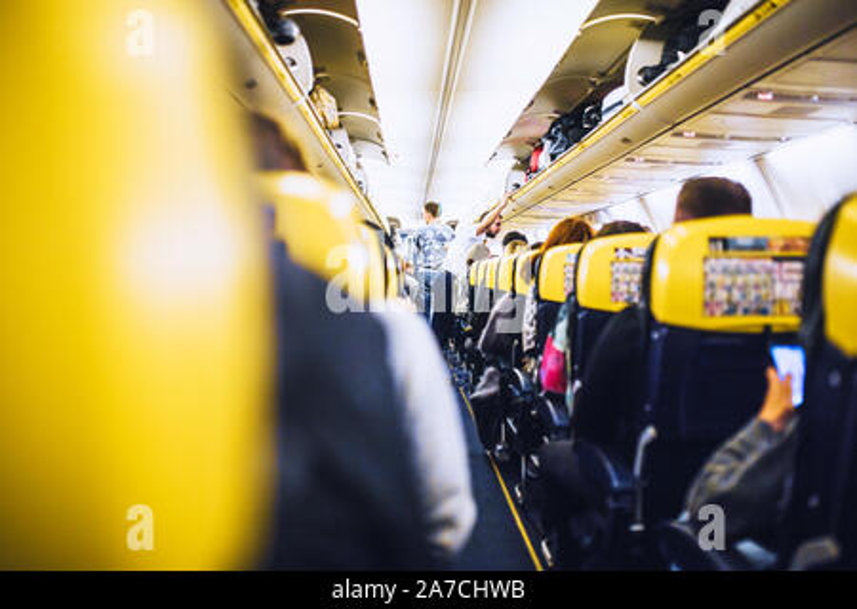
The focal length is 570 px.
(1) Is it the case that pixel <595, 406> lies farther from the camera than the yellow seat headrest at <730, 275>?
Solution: Yes.
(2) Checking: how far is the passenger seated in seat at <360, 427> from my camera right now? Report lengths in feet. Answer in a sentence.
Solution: I'd say 3.0 feet.
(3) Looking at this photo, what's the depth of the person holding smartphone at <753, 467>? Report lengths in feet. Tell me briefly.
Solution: Roughly 4.1 feet.
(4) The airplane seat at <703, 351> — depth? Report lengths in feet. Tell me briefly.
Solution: About 4.6 feet from the camera.
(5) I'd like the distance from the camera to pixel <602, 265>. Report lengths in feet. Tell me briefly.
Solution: Estimated at 6.0 feet.
